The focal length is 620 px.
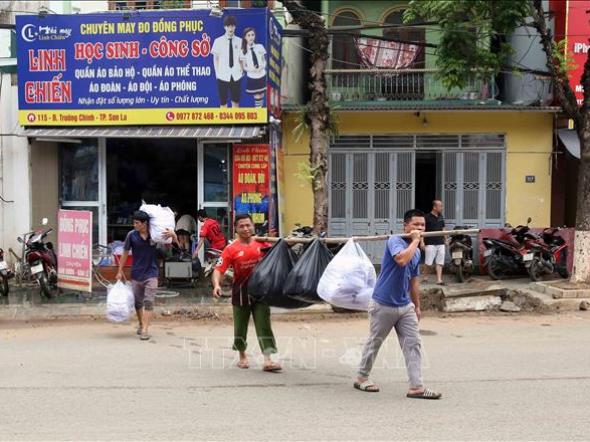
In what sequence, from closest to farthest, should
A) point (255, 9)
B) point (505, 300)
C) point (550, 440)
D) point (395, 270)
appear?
point (550, 440) < point (395, 270) < point (505, 300) < point (255, 9)

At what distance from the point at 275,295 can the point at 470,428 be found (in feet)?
6.70

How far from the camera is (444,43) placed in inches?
430

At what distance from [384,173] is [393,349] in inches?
281

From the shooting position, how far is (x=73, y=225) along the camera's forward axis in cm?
1041

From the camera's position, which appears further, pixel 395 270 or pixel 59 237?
pixel 59 237

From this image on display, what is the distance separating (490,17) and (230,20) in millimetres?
4760

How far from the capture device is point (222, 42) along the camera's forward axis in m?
11.9

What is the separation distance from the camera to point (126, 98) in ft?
39.9

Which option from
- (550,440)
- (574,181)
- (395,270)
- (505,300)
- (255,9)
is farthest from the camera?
(574,181)

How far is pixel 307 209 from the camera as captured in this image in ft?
45.8

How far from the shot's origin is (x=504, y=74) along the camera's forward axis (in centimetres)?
1430

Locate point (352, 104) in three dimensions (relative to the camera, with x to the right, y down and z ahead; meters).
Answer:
(1.23, -2.48, 13.27)

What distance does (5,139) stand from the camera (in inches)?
502

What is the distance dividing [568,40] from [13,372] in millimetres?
12120

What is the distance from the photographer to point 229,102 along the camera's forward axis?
39.0 ft

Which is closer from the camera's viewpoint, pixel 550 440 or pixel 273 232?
pixel 550 440

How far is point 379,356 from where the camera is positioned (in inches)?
268

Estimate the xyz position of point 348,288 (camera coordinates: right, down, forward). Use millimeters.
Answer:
(462, 588, 5379)

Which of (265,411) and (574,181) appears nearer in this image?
(265,411)

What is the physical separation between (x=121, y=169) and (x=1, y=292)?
3.83 m

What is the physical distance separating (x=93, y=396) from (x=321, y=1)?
11.8 m

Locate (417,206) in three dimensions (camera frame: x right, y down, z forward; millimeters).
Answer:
(2849, -339, 14385)
